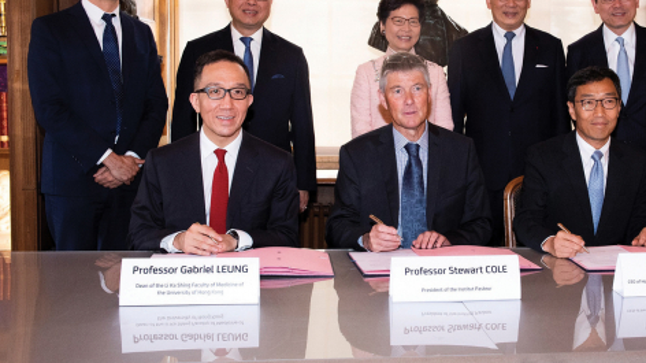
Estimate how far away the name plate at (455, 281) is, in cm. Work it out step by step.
Edge pixels: (389, 280), (520, 277)
Physical size ≈ 26.9 cm
Apparent size = √((520 − 389)² + (280 − 277)²) = 131 px
Focal length ≈ 720 px
Distance from the camera = focal length × physical size ÷ apparent size = 720 × 26.9 ÷ 131 = 147.8 cm
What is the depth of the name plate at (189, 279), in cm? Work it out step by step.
Edge pixels: (119, 280), (260, 279)
Physical size ≈ 27.8 cm
Apparent size = √((260 − 119)² + (280 − 279)²) = 141 px
Distance from the camera = focal length × physical size ÷ apparent size = 720 × 27.8 ÷ 141 = 142.0 cm
